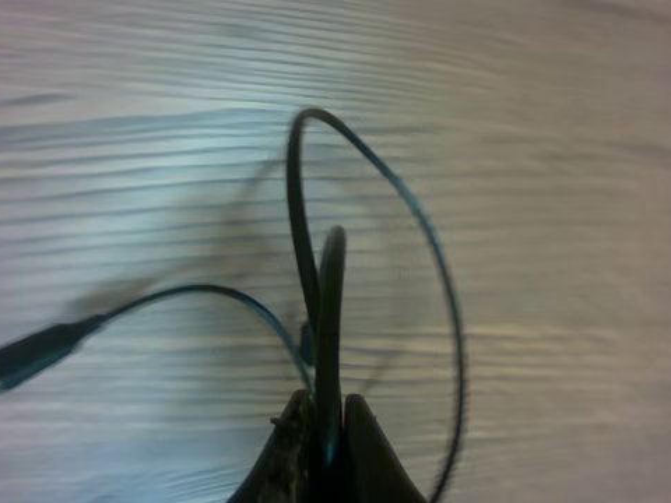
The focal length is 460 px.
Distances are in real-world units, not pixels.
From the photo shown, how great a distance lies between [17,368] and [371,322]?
7.13 inches

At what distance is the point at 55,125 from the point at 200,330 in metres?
0.122

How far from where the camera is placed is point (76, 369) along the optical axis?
0.228m

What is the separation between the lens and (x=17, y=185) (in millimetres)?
214

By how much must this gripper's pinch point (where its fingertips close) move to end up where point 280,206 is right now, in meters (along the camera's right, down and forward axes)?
(-0.030, -0.059, 0.148)

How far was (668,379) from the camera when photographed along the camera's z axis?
1.032 feet

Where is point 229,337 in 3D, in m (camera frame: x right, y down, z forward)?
(-0.056, 0.046, 0.243)

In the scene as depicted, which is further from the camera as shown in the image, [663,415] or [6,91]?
[663,415]

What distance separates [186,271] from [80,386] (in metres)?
0.078

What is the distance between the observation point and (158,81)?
22.4cm

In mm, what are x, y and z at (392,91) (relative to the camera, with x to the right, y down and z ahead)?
(31, -89, 251)

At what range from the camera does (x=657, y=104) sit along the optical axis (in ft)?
0.956

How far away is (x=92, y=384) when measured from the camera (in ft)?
0.755

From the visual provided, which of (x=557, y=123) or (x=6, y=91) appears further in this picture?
(x=557, y=123)

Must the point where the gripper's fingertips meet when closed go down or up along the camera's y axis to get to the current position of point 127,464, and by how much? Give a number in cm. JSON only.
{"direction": "down", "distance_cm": 7.8}

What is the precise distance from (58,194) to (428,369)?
0.722 feet

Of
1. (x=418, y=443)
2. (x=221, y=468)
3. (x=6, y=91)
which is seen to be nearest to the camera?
(x=6, y=91)

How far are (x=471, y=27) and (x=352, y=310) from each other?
6.95 inches

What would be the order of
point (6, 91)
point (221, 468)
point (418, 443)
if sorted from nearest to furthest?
point (6, 91), point (221, 468), point (418, 443)

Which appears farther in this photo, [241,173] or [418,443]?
[418,443]

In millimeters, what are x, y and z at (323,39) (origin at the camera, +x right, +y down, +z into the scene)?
(-6, -113, 240)

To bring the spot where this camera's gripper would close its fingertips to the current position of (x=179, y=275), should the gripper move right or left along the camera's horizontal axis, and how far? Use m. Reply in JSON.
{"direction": "left", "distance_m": 0.081}

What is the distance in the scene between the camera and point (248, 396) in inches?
9.79

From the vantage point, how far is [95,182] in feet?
0.727

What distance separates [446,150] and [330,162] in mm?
69

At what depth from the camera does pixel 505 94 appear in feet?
0.874

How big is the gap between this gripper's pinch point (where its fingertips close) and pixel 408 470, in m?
0.210
